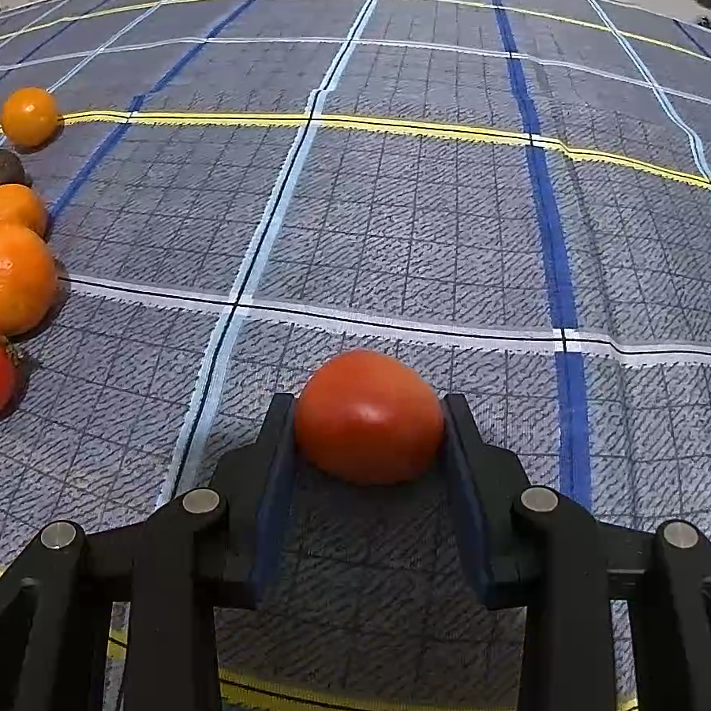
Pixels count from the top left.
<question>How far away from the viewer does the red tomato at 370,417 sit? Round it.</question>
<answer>around 10 cm</answer>
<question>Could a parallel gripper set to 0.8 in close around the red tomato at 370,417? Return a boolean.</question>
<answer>false</answer>
